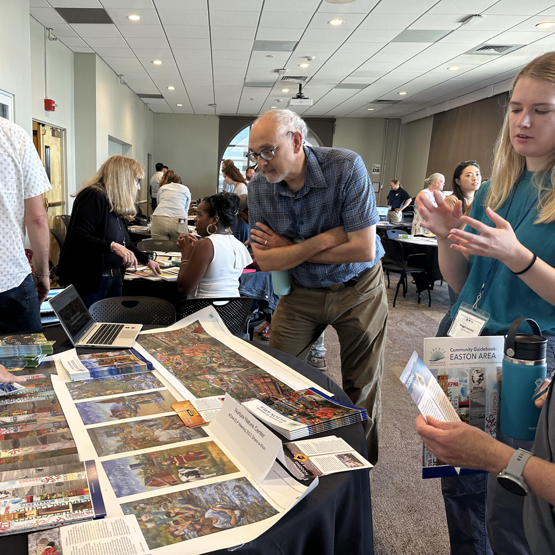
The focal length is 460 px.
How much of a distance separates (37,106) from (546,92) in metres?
6.69

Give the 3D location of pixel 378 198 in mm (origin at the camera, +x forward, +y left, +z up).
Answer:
(15891, -3455, 2711)

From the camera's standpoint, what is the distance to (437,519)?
6.59ft

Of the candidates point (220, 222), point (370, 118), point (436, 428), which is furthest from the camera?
point (370, 118)

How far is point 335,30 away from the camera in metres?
6.32

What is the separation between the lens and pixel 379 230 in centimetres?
834

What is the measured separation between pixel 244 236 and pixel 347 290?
2907 mm

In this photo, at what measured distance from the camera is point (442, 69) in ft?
27.9

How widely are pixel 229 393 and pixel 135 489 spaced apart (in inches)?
17.8

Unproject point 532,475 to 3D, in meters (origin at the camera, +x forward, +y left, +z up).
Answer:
(0.81, -0.45, -0.35)

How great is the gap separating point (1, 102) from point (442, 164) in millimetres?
10701

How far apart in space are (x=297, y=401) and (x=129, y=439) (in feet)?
1.45

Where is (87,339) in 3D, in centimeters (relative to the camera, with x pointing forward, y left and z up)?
(164, 67, -22)

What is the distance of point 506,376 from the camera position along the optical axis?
3.32 ft

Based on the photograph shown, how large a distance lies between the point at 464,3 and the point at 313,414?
578cm

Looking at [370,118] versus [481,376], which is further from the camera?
[370,118]

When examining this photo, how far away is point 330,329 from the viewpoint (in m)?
4.80

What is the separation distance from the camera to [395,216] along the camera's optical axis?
32.2 ft

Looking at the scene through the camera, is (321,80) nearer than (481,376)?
No

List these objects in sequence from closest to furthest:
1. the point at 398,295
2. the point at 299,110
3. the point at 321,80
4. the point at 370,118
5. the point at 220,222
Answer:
the point at 220,222, the point at 398,295, the point at 321,80, the point at 299,110, the point at 370,118

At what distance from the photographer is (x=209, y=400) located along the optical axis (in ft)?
4.09

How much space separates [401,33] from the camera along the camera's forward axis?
21.0 ft

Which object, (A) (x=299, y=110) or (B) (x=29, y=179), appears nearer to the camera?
(B) (x=29, y=179)
